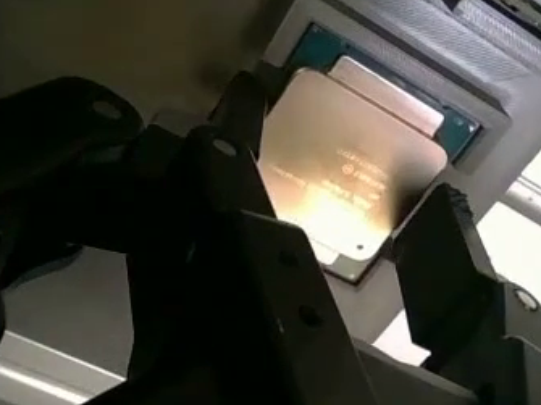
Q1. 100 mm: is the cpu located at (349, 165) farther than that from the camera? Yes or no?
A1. yes

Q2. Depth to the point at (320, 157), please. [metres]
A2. about 0.150 m

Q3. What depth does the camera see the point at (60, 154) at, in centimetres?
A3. about 9.6 cm

